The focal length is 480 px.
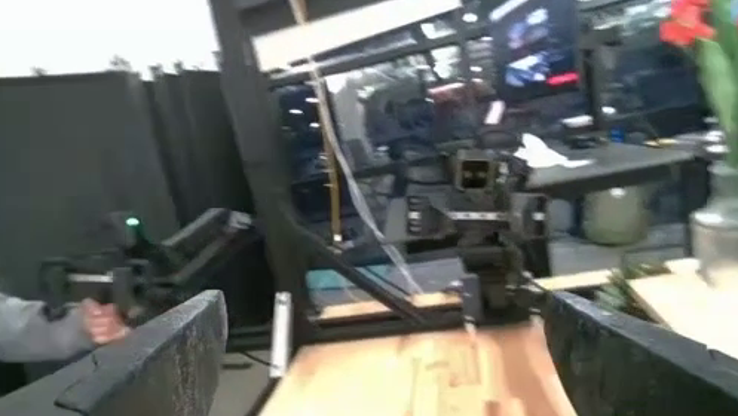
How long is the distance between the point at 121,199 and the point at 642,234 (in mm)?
3291

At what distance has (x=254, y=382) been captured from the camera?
77.5cm

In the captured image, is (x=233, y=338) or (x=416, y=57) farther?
(x=416, y=57)

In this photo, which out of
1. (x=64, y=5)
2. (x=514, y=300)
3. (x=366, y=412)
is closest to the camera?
(x=366, y=412)

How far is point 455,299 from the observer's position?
950 millimetres

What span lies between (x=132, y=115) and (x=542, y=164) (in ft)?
6.692

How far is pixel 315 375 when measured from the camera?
0.758 metres

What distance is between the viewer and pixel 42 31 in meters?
2.316

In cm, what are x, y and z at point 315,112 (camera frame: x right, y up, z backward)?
(-43.1, 76.4, -384.6)

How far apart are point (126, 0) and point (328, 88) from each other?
161.5 centimetres

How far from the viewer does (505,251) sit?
0.780 metres

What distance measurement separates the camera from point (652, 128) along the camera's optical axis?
3.621 m

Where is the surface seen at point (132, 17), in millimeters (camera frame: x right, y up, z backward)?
(-1342, 1083, -2677)

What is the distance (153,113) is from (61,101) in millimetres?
496

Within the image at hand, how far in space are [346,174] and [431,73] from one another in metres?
1.021

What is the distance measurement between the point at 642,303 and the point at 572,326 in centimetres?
45.3

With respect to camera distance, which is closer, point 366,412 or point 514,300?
point 366,412

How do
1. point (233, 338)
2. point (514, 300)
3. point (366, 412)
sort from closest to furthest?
point (366, 412) → point (514, 300) → point (233, 338)

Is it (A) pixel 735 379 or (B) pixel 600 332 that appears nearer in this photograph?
(A) pixel 735 379

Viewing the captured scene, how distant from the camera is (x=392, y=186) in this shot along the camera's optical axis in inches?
156.91

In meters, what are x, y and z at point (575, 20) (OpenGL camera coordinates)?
(0.498, 0.454, -1.190)

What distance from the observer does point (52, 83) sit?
84.74 inches

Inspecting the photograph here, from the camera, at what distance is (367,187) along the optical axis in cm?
400.7
